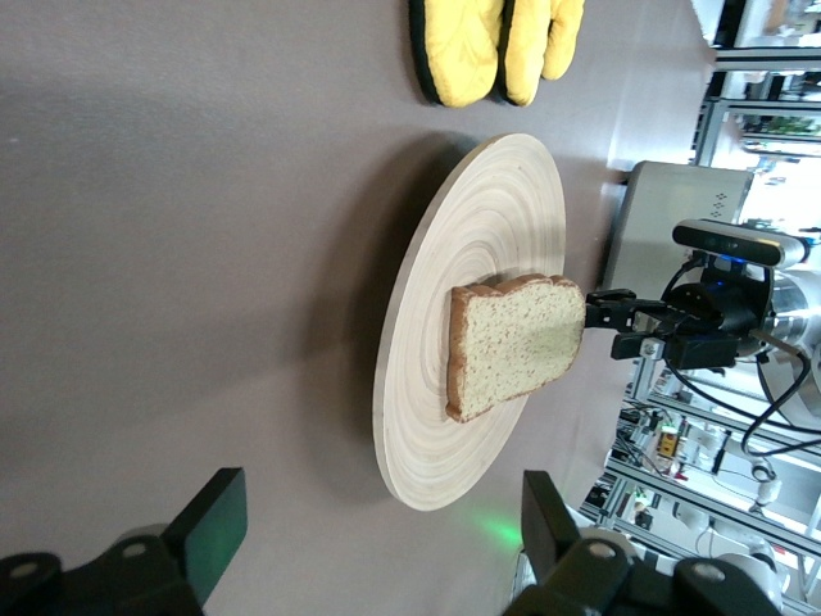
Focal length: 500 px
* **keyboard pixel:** not in frame
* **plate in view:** yes
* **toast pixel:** x=512, y=340
